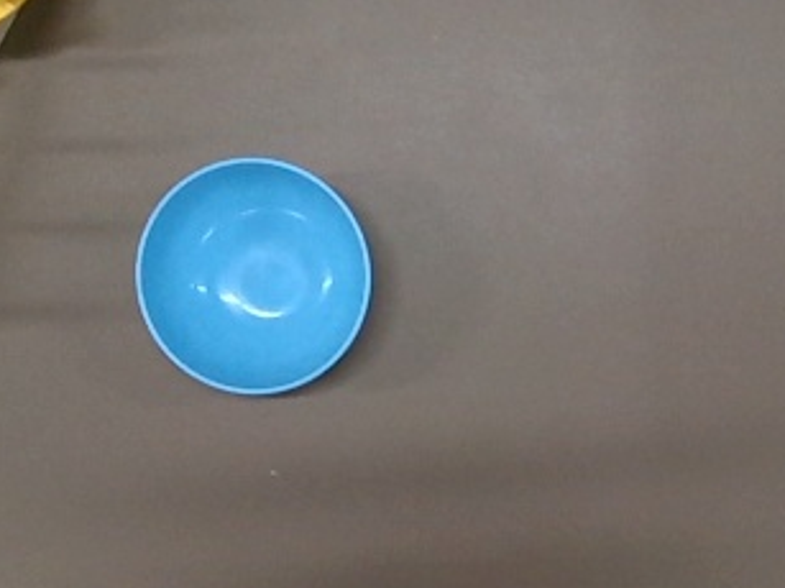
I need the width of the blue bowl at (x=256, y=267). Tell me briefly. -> 13.6 centimeters or so.
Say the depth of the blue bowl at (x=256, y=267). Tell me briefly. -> About 60.3 centimeters from the camera.
